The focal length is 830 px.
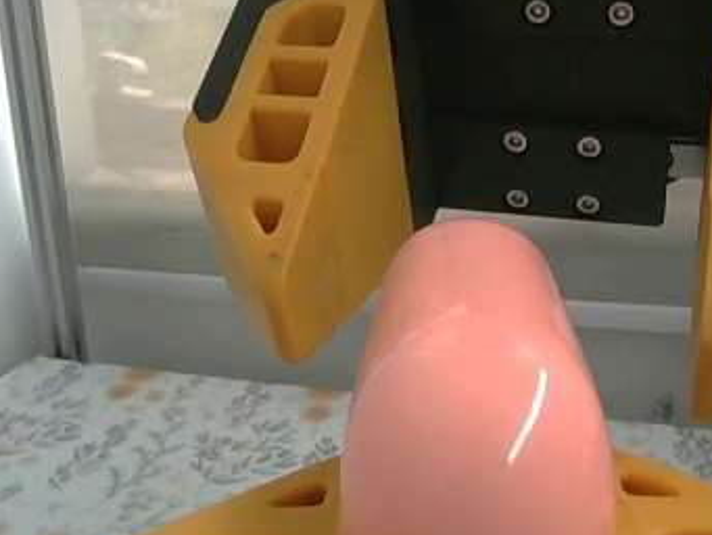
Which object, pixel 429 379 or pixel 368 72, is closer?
pixel 429 379

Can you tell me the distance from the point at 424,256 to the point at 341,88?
5.2 cm

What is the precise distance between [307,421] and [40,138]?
1.330 feet

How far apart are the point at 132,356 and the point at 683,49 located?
92.8 centimetres

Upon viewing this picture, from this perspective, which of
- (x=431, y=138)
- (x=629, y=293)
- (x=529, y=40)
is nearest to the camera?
(x=529, y=40)

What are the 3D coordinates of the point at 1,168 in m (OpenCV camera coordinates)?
(-0.364, -0.104, 0.889)

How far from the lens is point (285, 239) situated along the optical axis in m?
0.114

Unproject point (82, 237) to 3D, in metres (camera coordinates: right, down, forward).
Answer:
(-0.305, -0.036, 0.970)

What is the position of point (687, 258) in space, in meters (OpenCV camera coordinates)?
(0.325, -0.008, 0.776)

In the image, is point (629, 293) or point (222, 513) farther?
point (629, 293)

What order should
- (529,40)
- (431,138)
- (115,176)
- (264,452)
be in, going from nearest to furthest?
(529,40) → (431,138) → (264,452) → (115,176)

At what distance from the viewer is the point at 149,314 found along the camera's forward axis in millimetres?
983

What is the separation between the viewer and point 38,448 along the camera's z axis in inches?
29.62

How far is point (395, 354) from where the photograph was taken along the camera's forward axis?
0.064 meters

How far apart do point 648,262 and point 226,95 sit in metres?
0.728

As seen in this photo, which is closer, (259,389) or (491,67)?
(491,67)

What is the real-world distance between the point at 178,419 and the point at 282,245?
27.62 inches

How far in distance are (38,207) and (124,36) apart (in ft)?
0.664

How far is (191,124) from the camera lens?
129mm

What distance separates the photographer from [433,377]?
0.060 m

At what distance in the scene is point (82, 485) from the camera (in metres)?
0.697

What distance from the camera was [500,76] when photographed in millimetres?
164

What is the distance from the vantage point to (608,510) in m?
0.063
